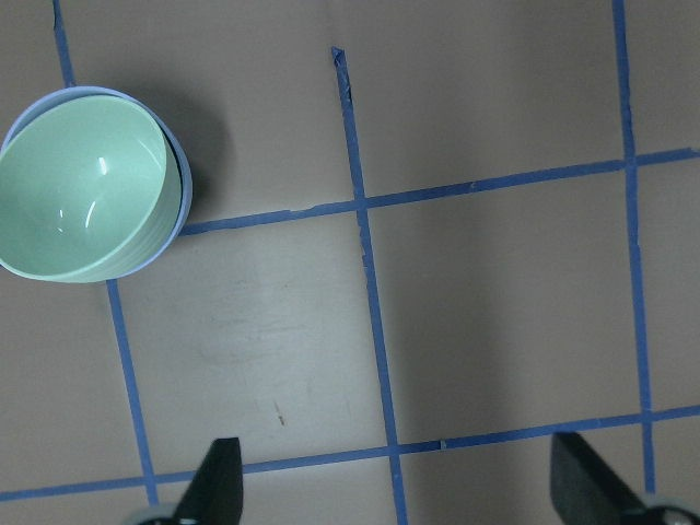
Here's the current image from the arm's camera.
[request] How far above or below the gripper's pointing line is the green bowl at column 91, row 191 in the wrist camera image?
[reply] 8.9 cm up.
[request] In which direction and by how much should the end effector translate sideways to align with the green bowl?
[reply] 24.9 cm to the left.
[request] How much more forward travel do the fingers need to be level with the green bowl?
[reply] 30.3 cm.
